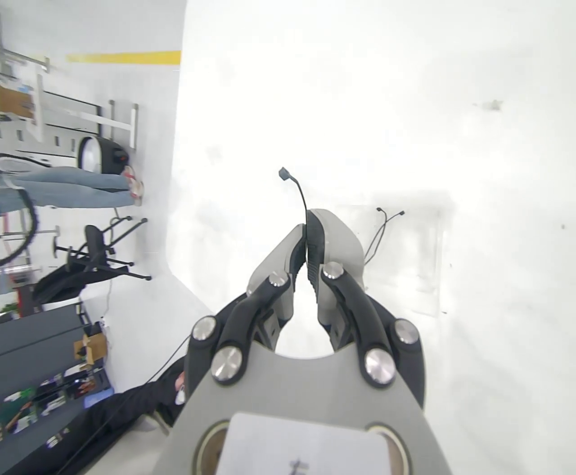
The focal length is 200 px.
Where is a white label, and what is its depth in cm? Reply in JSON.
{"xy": [261, 444], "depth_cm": 4.5}
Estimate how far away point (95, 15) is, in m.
2.384
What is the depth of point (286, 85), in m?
0.266
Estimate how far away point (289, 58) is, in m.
0.259
